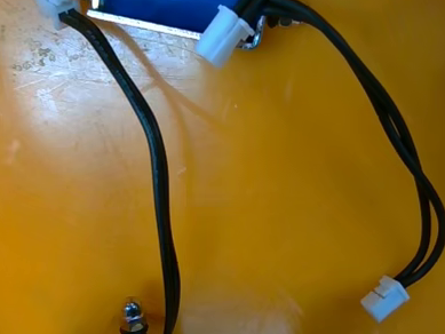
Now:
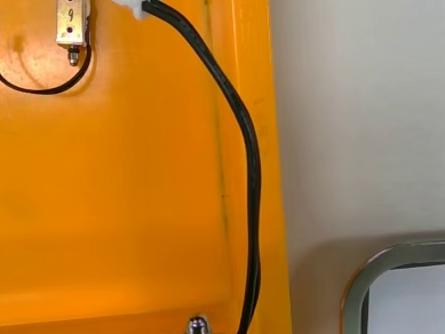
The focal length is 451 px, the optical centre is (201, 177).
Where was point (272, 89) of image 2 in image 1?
out of view
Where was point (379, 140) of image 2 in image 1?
out of view
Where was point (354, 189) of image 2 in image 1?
out of view
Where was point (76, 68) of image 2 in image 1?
out of view
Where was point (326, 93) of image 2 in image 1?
out of view
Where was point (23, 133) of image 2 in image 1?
out of view
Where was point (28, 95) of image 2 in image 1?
out of view
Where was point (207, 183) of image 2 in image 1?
out of view
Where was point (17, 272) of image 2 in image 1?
out of view
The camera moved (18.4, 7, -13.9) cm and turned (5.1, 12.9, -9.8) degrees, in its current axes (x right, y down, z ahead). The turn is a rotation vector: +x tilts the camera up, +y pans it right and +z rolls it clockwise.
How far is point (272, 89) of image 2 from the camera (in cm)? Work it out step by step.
In image 1: out of view, so can't triangulate
Depth by eye ≈ 18.2 cm
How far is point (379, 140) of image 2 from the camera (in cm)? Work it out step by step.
In image 1: out of view, so can't triangulate
Depth by eye ≈ 25.7 cm
